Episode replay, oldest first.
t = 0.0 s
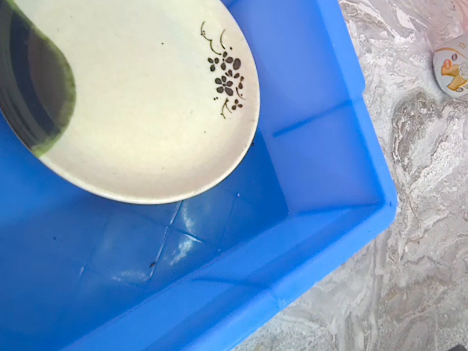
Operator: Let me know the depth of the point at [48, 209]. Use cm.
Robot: 24.0
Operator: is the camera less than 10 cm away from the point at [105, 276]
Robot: no
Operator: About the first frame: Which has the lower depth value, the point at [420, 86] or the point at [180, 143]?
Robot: point at [180, 143]
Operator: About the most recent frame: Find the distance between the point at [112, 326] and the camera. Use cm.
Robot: 23.8
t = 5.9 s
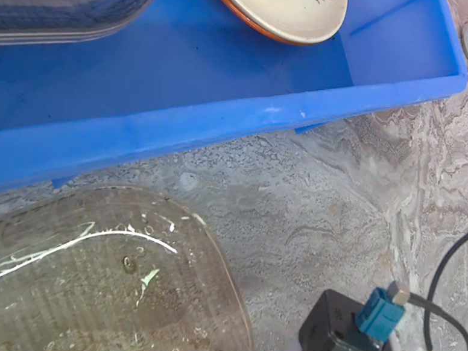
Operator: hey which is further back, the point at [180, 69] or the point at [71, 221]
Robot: point at [180, 69]
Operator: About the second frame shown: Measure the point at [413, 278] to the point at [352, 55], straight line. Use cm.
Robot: 19.4
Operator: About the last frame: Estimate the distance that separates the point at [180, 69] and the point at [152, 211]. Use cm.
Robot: 7.8
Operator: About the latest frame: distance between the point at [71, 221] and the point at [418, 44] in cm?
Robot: 25.2
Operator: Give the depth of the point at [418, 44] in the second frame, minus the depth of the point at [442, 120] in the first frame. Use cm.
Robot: -16.7
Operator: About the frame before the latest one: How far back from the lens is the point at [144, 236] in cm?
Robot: 26.1
